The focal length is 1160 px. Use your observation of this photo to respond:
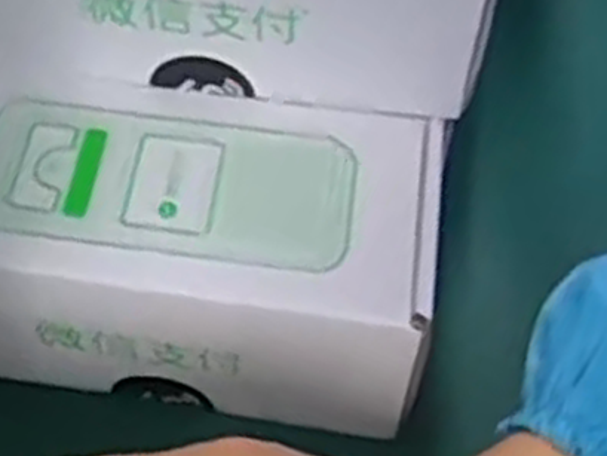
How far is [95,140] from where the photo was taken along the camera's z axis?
39.7 cm

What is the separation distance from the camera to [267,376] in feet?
1.308

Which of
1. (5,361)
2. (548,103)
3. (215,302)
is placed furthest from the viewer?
(548,103)

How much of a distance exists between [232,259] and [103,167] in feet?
0.187

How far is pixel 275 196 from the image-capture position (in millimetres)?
388

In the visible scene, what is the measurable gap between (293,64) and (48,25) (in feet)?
0.280

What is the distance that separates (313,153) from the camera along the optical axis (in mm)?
401

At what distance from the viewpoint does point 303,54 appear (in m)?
0.390

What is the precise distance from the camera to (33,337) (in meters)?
0.398

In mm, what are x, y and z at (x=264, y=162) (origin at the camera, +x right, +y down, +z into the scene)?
(-13, -22, 397)

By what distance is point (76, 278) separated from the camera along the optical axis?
1.198ft

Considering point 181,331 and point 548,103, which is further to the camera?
point 548,103

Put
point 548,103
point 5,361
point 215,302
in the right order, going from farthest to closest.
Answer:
1. point 548,103
2. point 5,361
3. point 215,302

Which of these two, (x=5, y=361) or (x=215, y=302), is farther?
(x=5, y=361)

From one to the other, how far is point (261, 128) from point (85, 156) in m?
0.066

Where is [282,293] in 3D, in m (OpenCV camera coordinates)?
(-0.007, 0.020, 0.365)

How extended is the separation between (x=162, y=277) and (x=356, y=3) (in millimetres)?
106

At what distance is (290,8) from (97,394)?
0.524 feet

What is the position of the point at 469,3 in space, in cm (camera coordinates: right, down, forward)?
(5.2, -7.0, 36.9)

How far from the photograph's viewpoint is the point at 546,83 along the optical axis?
939 millimetres

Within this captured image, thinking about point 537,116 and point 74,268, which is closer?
point 74,268

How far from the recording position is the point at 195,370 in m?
0.402

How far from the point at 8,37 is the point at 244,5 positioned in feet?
0.286
